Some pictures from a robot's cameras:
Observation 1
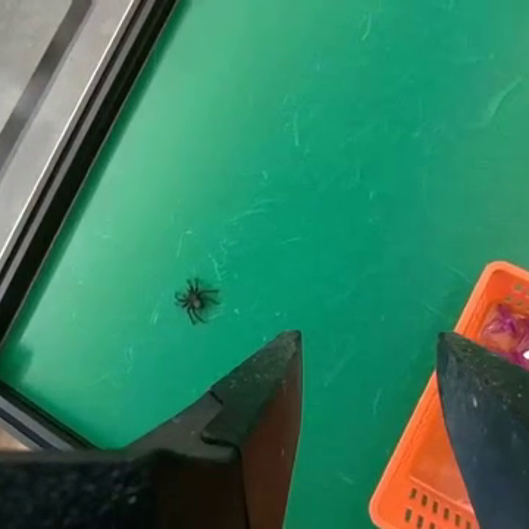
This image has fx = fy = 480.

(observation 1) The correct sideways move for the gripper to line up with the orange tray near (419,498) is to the right.
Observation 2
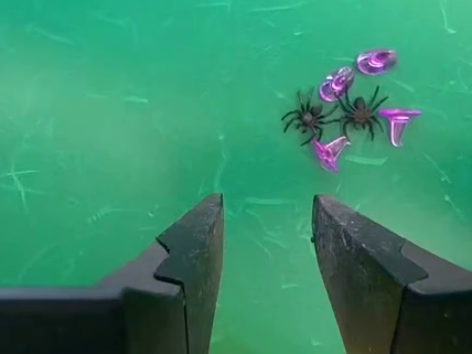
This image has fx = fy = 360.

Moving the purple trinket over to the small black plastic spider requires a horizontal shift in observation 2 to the left.
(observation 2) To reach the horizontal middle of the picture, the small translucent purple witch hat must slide left.
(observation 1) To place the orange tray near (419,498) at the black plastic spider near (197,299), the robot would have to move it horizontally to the left in the image.
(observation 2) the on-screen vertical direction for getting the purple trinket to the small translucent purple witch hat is up
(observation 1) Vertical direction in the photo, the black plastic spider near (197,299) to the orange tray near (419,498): down.
